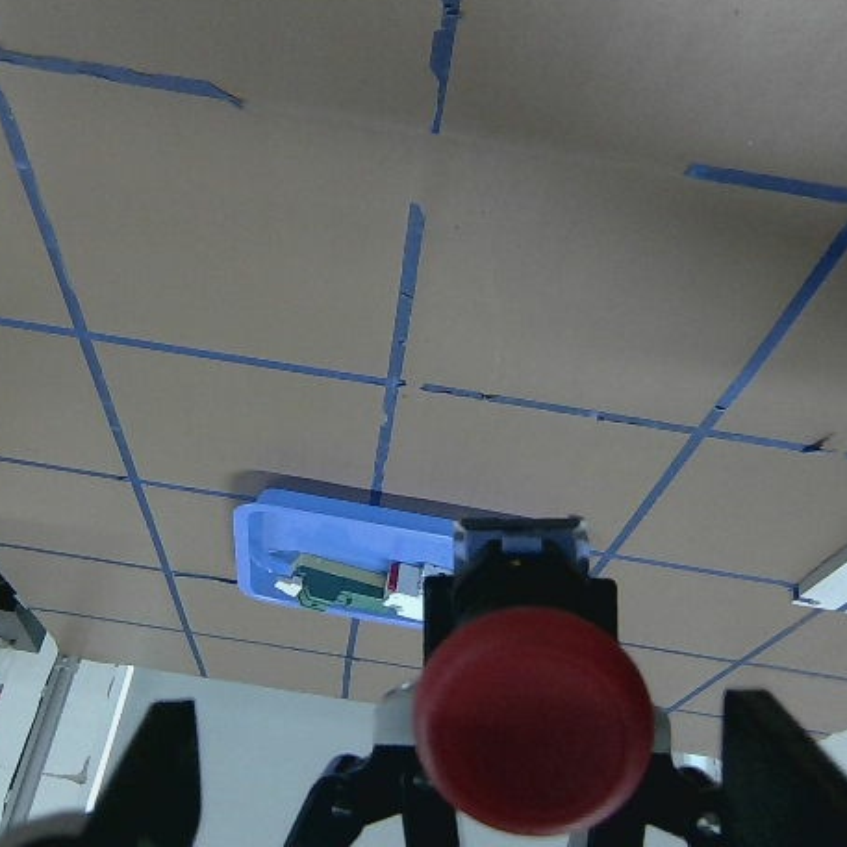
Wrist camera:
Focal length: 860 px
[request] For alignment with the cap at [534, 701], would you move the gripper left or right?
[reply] right
